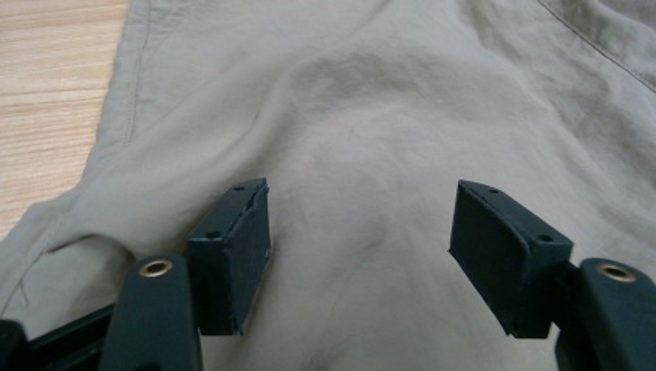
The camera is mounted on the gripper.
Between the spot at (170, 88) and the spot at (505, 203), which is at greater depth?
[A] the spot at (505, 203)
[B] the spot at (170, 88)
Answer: [B] the spot at (170, 88)
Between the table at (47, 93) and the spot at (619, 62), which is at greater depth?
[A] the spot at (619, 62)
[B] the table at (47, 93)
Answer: [A] the spot at (619, 62)
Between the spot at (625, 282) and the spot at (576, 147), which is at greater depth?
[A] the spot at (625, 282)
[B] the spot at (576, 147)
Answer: [B] the spot at (576, 147)
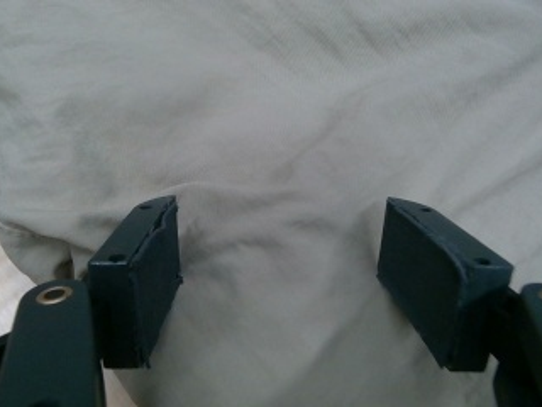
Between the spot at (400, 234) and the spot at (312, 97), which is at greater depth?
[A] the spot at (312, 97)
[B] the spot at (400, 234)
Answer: [A] the spot at (312, 97)
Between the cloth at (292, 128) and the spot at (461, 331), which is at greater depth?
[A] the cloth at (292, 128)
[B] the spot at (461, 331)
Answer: [A] the cloth at (292, 128)
